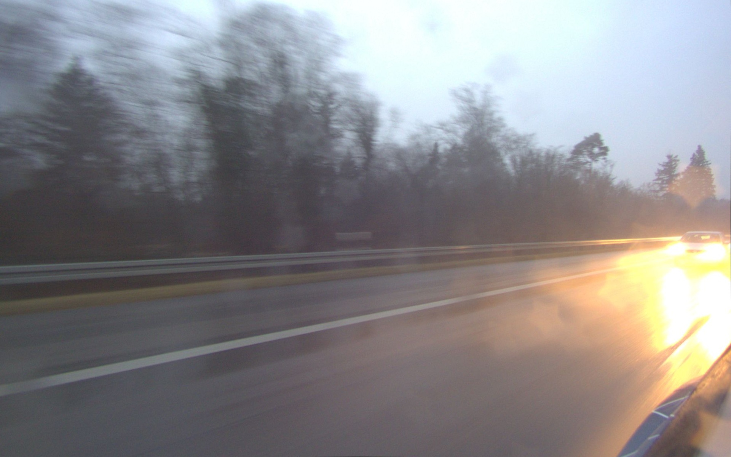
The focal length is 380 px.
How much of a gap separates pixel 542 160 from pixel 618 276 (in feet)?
163

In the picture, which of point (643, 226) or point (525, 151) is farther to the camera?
point (643, 226)

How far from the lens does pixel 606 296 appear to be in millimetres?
7878

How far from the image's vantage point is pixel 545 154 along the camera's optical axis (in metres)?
54.9

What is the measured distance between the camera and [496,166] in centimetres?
4044

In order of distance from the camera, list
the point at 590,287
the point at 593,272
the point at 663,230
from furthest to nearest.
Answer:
the point at 663,230
the point at 593,272
the point at 590,287

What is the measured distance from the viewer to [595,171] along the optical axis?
242ft

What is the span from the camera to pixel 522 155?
63.9 metres

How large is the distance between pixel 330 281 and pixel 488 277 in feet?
15.4

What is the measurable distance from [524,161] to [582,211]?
21.4m

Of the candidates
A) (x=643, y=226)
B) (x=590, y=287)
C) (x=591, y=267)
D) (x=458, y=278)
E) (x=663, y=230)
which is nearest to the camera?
(x=590, y=287)

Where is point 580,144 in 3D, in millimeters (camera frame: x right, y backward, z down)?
(41913, -72223, -14580)

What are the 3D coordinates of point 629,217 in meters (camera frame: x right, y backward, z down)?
(50.88, -71.54, -1.19)

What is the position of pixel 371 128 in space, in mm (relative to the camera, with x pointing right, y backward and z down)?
(71, -2407, -584)

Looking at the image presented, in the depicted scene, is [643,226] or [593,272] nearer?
[593,272]

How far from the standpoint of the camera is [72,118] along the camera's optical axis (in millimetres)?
12272

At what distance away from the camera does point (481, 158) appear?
4032cm

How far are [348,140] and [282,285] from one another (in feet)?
25.6

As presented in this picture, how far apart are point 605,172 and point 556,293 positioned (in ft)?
269

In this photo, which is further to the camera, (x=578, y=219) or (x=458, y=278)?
(x=578, y=219)

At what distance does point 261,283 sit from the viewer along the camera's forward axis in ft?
31.4

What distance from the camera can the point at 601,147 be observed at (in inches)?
2907

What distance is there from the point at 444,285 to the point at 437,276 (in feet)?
4.92
